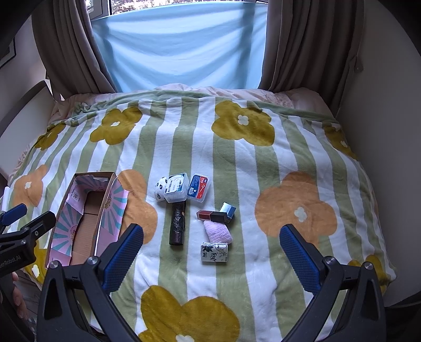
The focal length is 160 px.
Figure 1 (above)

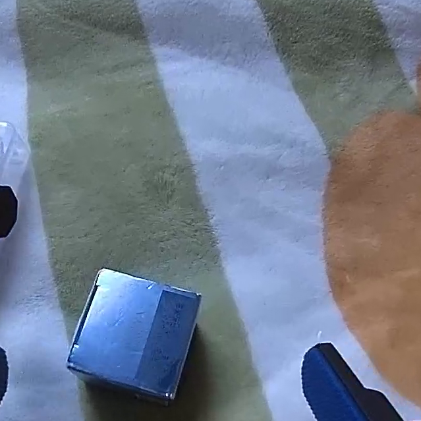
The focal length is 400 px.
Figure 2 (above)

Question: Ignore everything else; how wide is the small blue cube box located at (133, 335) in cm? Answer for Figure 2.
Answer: around 3.8 centimeters

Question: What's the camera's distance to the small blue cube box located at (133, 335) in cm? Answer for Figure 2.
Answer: around 13.0 centimeters

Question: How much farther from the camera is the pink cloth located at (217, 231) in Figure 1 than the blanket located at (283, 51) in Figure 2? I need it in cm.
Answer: 18.1 centimeters

